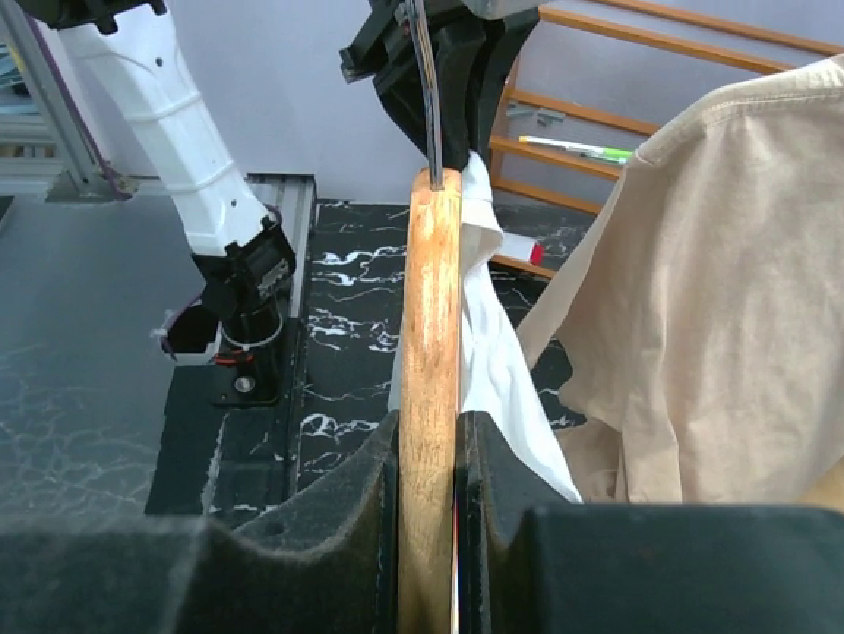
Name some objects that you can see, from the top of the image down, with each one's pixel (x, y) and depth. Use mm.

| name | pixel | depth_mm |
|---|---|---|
| green and white marker | [619, 157] | 670 |
| red and white box | [521, 248] | 769 |

